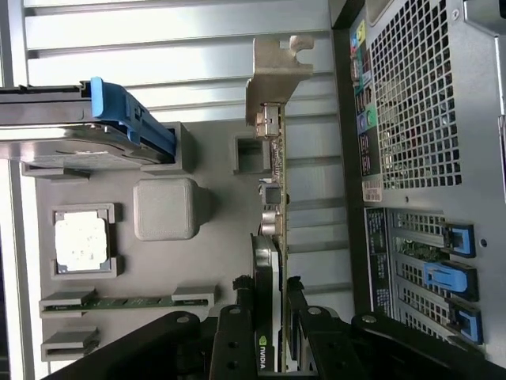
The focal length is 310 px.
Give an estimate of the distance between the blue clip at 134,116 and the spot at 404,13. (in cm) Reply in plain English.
Straight-line distance, the blue clip at 134,116 to the spot at 404,13: 17.0 centimeters.
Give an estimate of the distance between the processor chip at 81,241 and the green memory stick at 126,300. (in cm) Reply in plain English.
Straight-line distance, the processor chip at 81,241 to the green memory stick at 126,300: 6.4 centimeters.
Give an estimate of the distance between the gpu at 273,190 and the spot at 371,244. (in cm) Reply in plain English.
Straight-line distance, the gpu at 273,190 to the spot at 371,244: 16.1 centimeters.
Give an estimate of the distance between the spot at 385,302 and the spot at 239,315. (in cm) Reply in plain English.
Straight-line distance, the spot at 385,302 to the spot at 239,315: 21.5 centimeters.
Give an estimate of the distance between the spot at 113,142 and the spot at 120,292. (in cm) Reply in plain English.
Straight-line distance, the spot at 113,142 to the spot at 120,292: 17.6 centimeters.
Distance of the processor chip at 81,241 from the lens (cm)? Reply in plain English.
The processor chip at 81,241 is at a depth of 26.5 centimeters.
